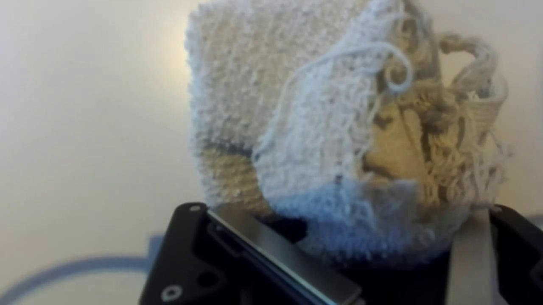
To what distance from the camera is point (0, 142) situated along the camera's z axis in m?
0.165

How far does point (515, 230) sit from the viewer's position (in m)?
0.093

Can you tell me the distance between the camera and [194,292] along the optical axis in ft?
0.244

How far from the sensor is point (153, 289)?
0.075 meters

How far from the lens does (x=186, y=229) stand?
0.321ft
